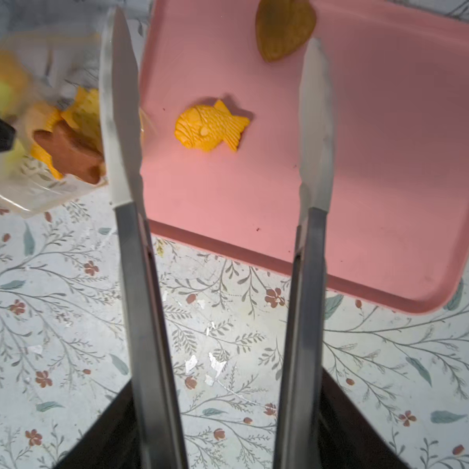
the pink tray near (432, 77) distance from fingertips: 26.7 centimeters.
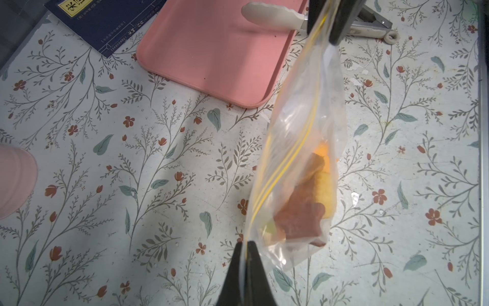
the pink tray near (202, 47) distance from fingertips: 28.3 centimeters.
